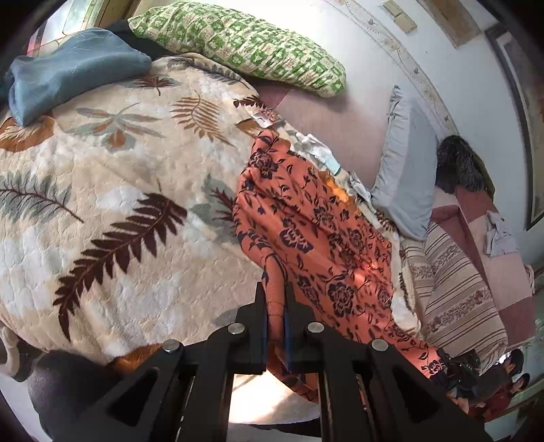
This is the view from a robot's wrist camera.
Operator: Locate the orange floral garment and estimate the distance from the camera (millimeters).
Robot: (323, 231), 427 mm
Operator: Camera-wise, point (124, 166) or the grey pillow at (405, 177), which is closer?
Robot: point (124, 166)
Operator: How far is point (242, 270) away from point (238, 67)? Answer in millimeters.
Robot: 537 mm
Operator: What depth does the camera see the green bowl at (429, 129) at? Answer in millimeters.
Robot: I can't tell, because I don't see any green bowl.
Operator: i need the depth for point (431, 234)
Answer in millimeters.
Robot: 774 mm
